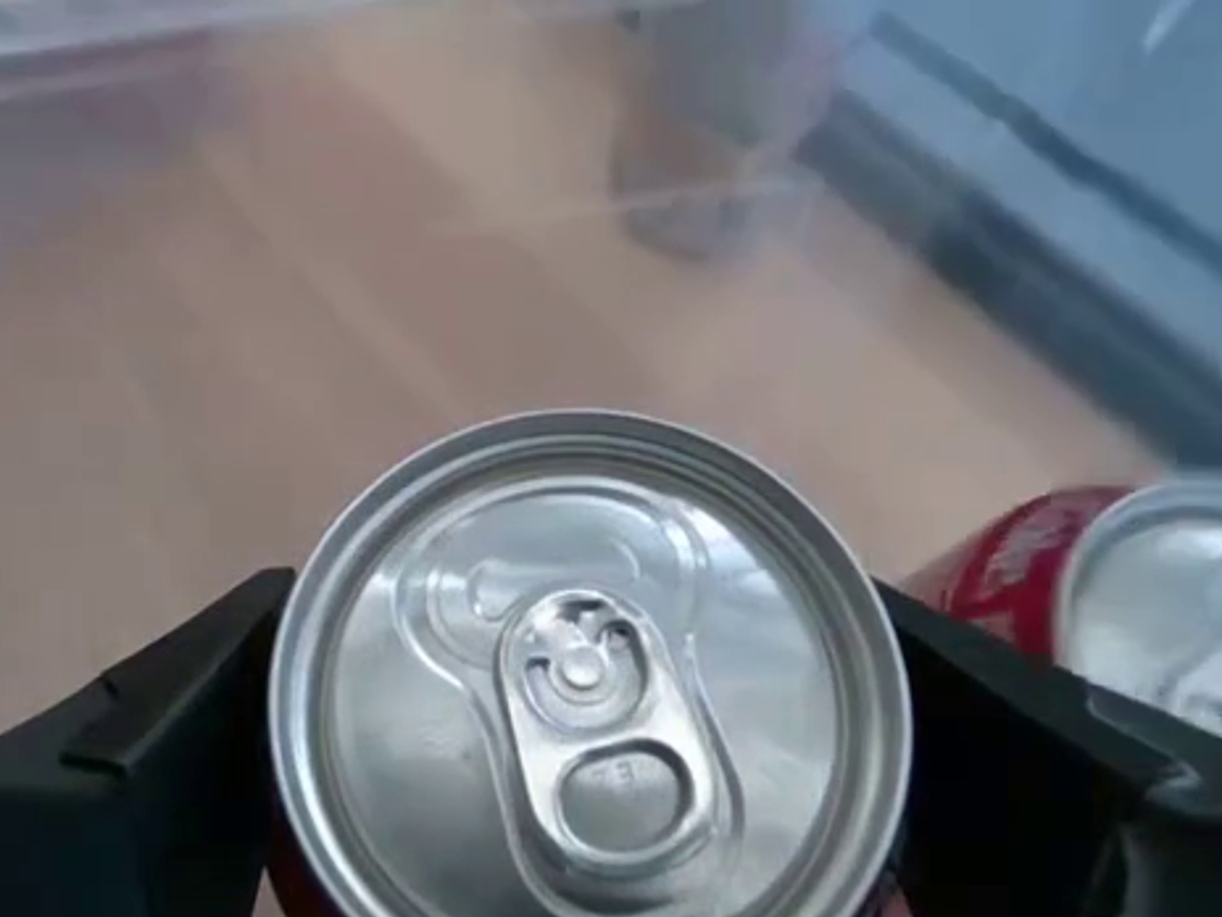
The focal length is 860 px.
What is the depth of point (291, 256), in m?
0.272
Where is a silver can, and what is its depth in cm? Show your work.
Location: (593, 712)
Endpoints: (272, 678), (904, 678)
Apparent span = 904 - 272 = 632 px
Actual span: about 5.9 cm
Depth = focal length * actual span / apparent span = 860 * 5.9 / 632 = 8.0 cm
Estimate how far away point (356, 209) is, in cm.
28.1
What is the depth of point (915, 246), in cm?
28.2
